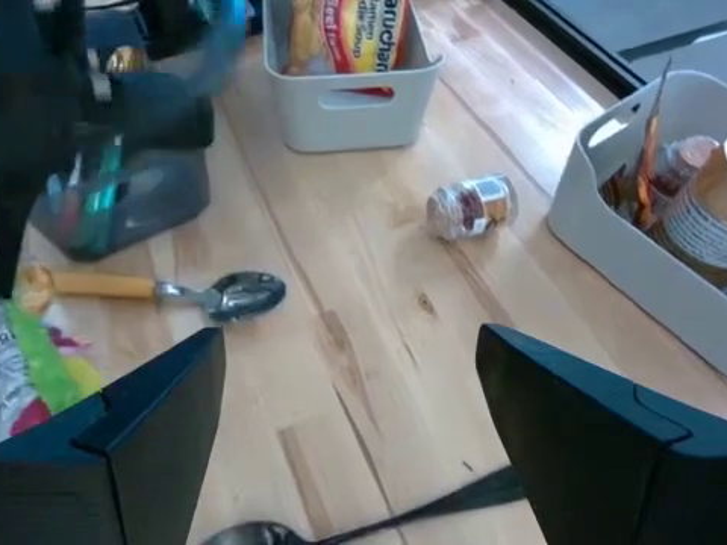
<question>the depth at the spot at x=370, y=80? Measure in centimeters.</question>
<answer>37.0 cm from the camera.</answer>
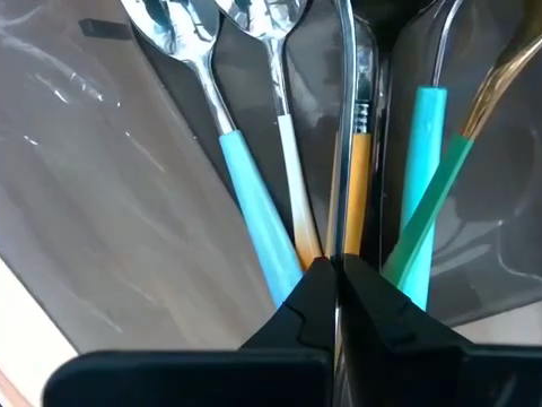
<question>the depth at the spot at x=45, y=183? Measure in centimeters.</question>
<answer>17.1 cm from the camera.</answer>
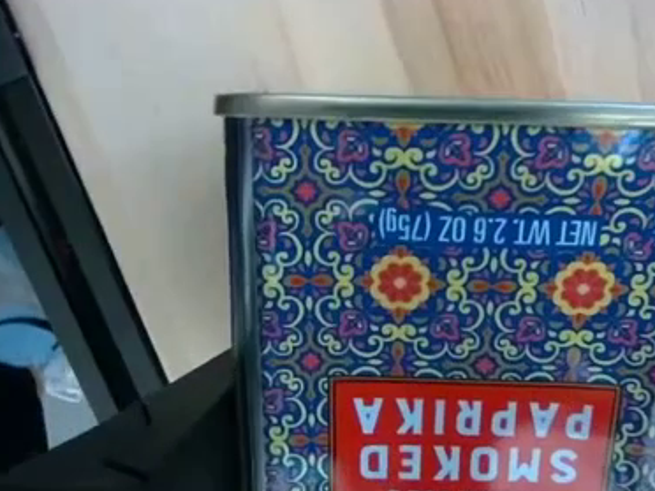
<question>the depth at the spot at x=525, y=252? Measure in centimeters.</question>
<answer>6.5 cm from the camera.</answer>
